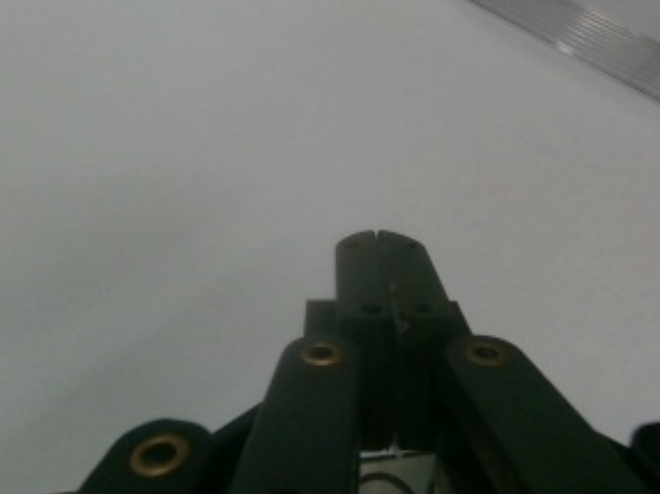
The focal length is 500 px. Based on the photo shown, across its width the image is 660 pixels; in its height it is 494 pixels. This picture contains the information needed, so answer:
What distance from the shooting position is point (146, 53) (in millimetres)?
272

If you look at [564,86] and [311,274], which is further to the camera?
[564,86]

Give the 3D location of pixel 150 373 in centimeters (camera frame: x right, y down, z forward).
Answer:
(-5.7, 4.0, 15.9)

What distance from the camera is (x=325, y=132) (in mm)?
253

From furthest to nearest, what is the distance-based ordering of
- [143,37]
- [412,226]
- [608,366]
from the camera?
[143,37], [412,226], [608,366]

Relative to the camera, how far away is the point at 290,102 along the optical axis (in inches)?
10.46

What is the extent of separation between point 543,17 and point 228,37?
0.238 m

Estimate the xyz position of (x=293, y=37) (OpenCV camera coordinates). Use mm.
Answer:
(-23, -130, 309)

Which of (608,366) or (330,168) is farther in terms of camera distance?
(330,168)

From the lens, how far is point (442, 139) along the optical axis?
0.875ft

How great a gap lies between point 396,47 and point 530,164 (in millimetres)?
121

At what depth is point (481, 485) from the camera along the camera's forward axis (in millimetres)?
62

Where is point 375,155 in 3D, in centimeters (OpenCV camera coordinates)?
(2.3, -4.6, 24.8)

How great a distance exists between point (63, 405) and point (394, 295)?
11.9 centimetres

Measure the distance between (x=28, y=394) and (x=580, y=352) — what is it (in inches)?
7.58

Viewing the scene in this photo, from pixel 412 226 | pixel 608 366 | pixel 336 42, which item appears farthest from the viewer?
pixel 336 42

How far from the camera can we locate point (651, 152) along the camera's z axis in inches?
11.50

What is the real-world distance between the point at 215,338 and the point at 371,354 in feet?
0.345

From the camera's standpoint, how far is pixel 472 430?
0.061 meters

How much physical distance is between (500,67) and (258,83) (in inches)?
6.47

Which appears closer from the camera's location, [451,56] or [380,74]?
[380,74]

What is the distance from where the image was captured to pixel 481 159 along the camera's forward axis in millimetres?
260

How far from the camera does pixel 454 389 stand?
6.7 cm
